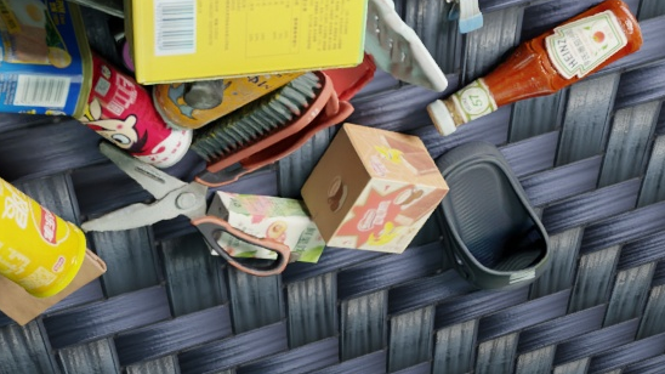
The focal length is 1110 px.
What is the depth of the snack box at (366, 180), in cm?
107.5
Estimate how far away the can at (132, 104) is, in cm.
91.5
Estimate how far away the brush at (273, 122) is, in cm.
93.3
